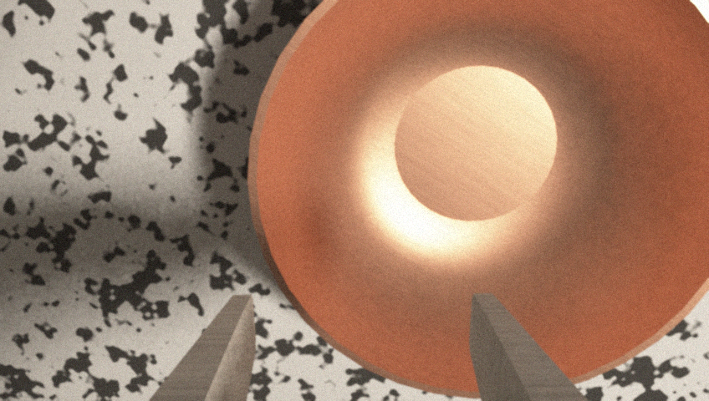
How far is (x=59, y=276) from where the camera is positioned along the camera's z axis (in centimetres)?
28.9

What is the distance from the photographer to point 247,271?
0.283 meters

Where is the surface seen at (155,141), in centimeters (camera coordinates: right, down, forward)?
(-8.3, -2.5, 26.3)

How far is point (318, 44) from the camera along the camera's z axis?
0.673 feet

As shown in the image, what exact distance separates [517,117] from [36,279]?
0.227 m

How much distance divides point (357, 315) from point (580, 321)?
86mm

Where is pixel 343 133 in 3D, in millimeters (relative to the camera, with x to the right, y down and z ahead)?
(-4, -26, 245)

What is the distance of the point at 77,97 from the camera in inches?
10.17

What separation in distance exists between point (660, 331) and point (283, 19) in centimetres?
17.8

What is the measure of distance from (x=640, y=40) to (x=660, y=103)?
0.025 metres

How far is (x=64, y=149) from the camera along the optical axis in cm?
26.7

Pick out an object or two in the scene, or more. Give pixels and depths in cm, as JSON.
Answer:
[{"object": "bowl", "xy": [487, 178], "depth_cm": 25.7}]

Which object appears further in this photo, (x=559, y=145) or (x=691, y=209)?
(x=559, y=145)

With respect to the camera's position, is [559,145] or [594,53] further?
[559,145]

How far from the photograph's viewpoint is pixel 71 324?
298mm

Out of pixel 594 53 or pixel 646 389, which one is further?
pixel 646 389

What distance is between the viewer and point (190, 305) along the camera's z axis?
0.291 m

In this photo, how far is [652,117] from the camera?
227 mm
